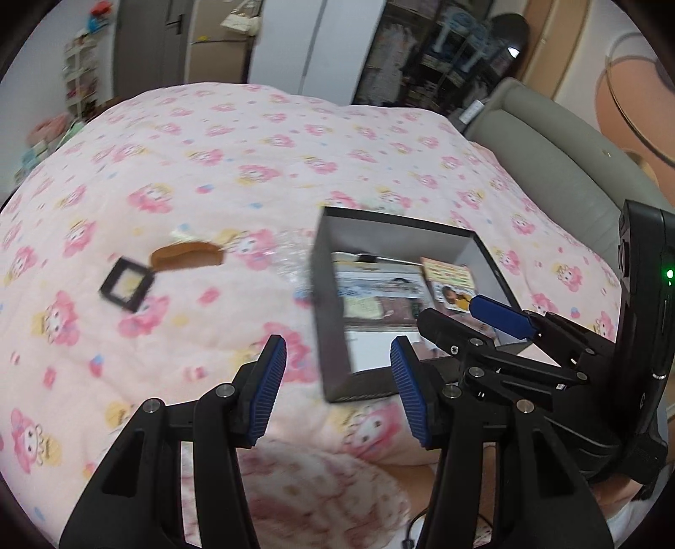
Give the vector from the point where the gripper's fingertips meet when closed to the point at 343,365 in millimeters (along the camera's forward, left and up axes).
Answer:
(102, -8, -49)

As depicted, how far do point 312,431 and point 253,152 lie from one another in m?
0.596

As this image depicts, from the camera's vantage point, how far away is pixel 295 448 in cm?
18.0

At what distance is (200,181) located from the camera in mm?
452

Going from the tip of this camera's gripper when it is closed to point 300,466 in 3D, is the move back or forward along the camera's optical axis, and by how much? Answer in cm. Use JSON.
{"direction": "forward", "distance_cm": 3.0}

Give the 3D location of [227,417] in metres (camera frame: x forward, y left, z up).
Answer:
(0.066, 0.033, -0.043)

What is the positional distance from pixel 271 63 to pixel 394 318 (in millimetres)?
1861

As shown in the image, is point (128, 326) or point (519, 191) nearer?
point (128, 326)

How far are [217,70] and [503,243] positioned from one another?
2012 mm

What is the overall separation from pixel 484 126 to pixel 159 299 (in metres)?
1.557

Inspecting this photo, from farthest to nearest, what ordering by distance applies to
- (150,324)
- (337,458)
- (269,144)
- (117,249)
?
(269,144) → (117,249) → (150,324) → (337,458)

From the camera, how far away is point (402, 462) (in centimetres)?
24.9

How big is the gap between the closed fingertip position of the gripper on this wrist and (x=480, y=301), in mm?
122

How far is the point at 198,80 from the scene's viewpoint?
130.6 cm

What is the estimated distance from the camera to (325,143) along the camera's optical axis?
0.688 meters

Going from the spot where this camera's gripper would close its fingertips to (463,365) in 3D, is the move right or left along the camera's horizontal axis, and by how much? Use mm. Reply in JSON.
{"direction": "right", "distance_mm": 61}

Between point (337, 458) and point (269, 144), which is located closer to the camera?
point (337, 458)

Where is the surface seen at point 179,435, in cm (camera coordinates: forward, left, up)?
(6.1, 5.0, -5.1)

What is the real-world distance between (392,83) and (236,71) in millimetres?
1141

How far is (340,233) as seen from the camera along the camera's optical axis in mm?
395

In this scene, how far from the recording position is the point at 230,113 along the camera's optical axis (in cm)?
69.5

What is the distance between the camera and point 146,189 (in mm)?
362

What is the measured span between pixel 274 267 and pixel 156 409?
32.8 centimetres

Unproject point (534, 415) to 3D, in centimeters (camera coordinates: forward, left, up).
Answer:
(5.6, -6.4, -4.5)

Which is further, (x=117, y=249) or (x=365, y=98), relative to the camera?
(x=365, y=98)

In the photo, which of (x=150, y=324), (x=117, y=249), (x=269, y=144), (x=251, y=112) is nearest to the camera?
(x=150, y=324)

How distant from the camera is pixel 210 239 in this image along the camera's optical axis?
14.97 inches
